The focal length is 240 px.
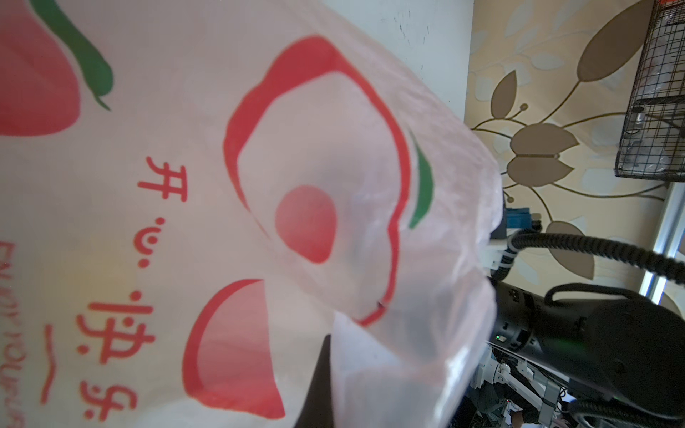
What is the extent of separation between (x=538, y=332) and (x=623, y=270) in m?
0.59

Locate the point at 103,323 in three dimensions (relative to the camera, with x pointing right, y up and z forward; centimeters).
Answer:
(-13.5, -5.8, 13.4)

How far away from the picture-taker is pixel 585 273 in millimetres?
599

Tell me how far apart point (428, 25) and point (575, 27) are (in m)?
0.35

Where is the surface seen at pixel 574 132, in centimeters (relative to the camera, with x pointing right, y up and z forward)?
(54.7, 18.0, 55.9)

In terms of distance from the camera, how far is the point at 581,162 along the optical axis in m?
0.56

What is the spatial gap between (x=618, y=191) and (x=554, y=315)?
22.67 inches

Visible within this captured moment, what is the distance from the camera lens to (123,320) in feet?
0.46

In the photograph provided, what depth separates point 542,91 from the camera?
0.58 meters

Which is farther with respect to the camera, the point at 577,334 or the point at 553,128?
the point at 553,128

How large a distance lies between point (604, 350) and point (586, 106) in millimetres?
626

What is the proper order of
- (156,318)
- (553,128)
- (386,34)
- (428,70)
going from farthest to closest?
(553,128) > (428,70) > (386,34) > (156,318)

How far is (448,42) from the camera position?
0.54m

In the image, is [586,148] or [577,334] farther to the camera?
[586,148]

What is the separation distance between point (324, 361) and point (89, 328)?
148 millimetres

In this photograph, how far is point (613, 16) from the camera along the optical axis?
485 mm

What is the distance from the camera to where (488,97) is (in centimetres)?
66.6

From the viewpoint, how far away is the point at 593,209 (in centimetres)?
56.4

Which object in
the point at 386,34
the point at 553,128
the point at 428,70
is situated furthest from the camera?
the point at 553,128

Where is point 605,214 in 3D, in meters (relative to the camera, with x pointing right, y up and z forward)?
(0.611, -0.002, 0.550)

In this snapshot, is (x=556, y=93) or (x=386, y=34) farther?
(x=556, y=93)

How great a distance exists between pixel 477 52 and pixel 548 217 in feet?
1.51

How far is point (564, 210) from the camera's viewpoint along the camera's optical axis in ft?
1.97
